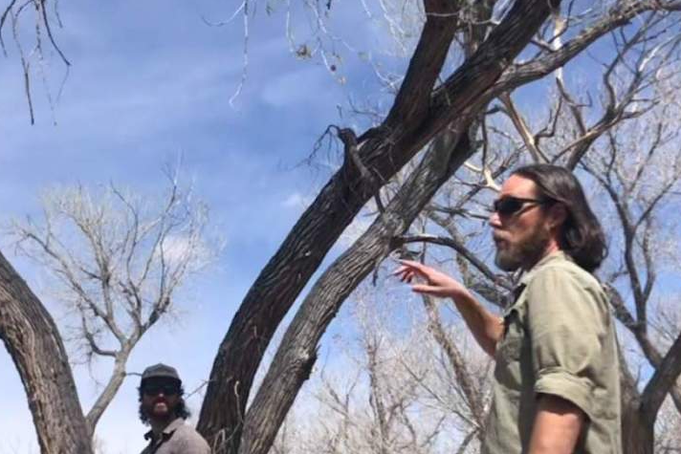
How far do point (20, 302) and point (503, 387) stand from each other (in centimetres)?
525

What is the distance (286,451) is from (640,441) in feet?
78.6

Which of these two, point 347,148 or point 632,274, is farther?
point 632,274

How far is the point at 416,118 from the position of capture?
24.0ft

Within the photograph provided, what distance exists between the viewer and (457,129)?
8.32 meters

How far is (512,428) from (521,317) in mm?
242

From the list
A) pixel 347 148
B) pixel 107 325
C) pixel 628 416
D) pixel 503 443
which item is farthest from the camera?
pixel 107 325

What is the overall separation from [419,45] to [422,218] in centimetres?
833

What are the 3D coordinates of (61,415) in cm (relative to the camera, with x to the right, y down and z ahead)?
(-176, 119, 728)

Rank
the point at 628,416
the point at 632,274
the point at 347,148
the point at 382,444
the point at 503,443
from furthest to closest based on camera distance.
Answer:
the point at 382,444, the point at 632,274, the point at 628,416, the point at 347,148, the point at 503,443

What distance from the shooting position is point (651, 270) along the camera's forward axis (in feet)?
62.6

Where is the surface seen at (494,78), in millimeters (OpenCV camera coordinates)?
(921, -891, 7256)

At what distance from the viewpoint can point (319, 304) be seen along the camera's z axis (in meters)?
7.56

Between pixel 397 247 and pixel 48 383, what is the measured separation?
247cm

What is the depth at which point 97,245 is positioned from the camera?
26.7 meters

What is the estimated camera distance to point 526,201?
2.80 meters

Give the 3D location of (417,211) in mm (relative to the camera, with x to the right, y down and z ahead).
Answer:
(506, -100, 7940)

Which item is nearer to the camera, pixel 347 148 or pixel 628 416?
pixel 347 148

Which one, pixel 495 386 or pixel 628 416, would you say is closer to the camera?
pixel 495 386

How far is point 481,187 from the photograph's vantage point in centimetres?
1444

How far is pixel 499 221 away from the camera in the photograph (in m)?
2.84

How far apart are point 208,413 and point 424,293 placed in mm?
4201

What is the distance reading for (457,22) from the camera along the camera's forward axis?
7.14 meters
